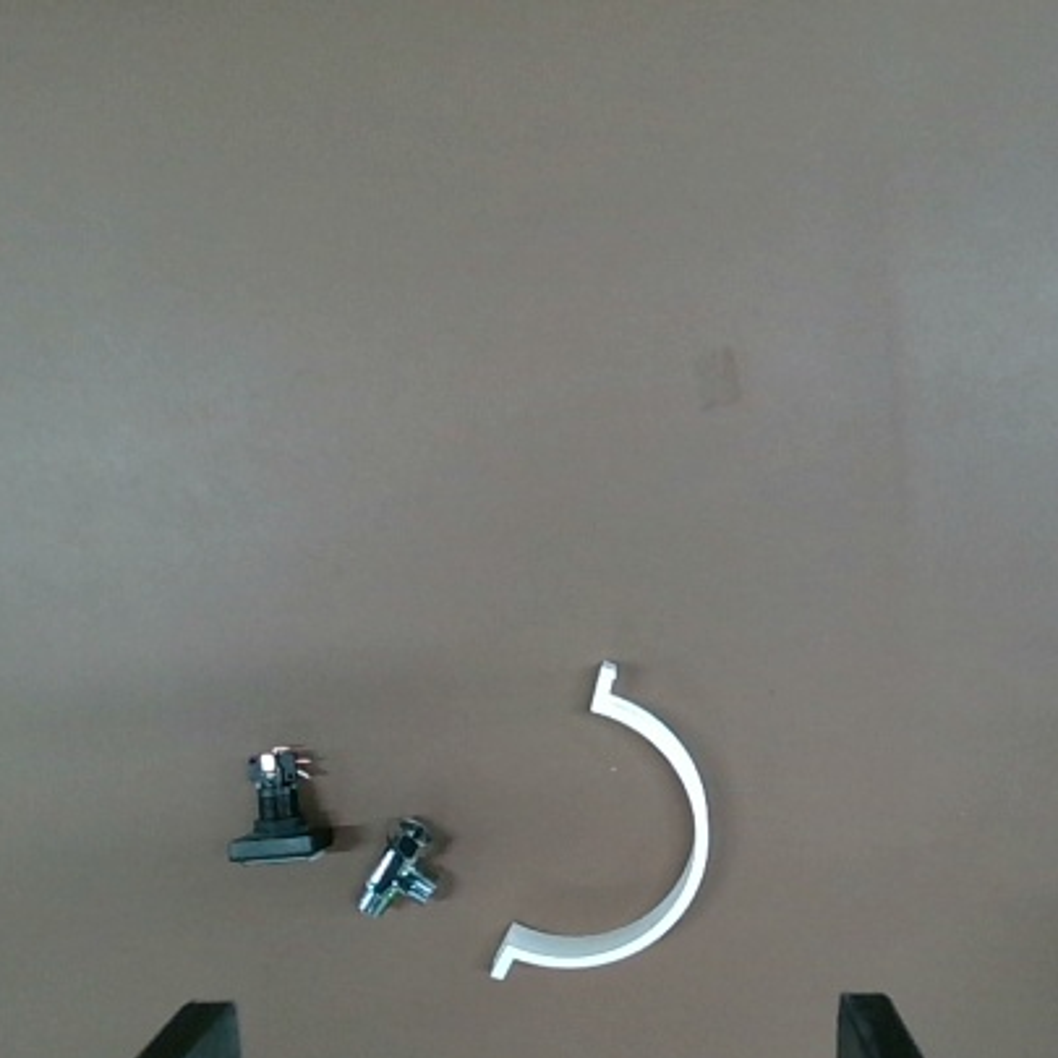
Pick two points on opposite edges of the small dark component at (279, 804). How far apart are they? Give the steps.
Real size ~ 6.4 cm
Endpoints: (279, 748), (279, 860)
Size in the image = 860 - 748 = 112 px
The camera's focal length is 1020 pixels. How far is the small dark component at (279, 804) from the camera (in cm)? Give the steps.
Depth = focal length * real size / size in the image = 1020 * 6.4 / 112 = 58.3 cm
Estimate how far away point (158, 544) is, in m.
0.578
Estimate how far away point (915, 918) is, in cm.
58.3
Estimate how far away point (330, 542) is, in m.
0.571
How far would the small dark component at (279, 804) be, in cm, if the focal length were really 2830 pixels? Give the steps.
Depth = focal length * real size / size in the image = 2830 * 6.4 / 112 = 161.7 cm
